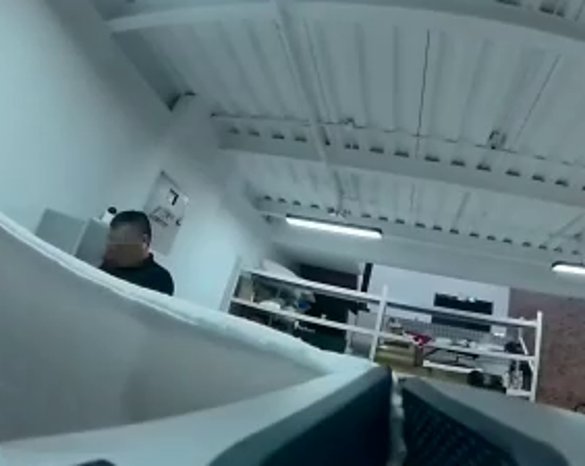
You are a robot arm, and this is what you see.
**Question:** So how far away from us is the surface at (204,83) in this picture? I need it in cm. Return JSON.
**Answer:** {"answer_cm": 259.9}

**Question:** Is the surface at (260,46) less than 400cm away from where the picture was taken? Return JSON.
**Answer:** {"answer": true}

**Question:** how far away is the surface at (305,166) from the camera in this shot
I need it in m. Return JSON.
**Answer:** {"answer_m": 3.352}

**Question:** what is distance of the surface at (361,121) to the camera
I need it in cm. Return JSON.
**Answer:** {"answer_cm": 232.1}

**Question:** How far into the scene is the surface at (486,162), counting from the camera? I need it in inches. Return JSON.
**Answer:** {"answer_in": 84.7}

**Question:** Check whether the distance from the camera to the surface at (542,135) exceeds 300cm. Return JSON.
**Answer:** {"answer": false}

